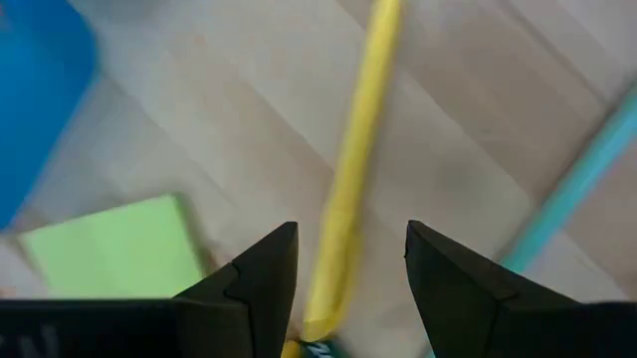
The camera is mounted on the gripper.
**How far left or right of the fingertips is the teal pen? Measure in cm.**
The side offset from the fingertips to the teal pen works out to 7.1 cm right.

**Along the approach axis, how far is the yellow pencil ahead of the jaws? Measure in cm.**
The forward distance from the fingertips along the tool axis to the yellow pencil is 1.7 cm.

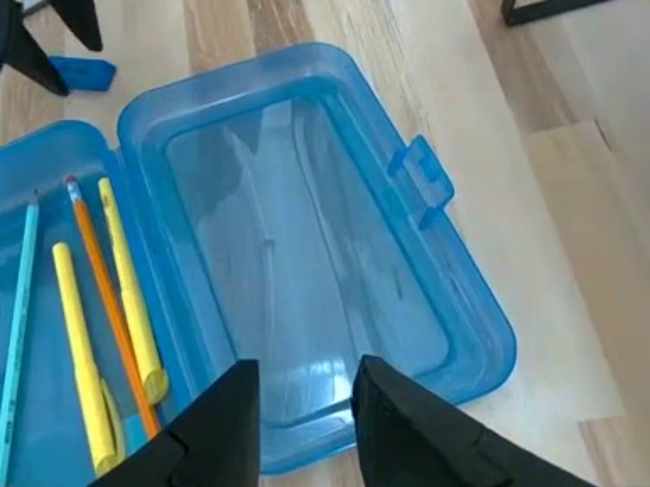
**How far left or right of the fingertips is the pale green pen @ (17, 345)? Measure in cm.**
The side offset from the fingertips to the pale green pen @ (17, 345) works out to 13.7 cm left.

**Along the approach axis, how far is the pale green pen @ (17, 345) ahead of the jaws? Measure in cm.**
The forward distance from the fingertips along the tool axis to the pale green pen @ (17, 345) is 16.6 cm.

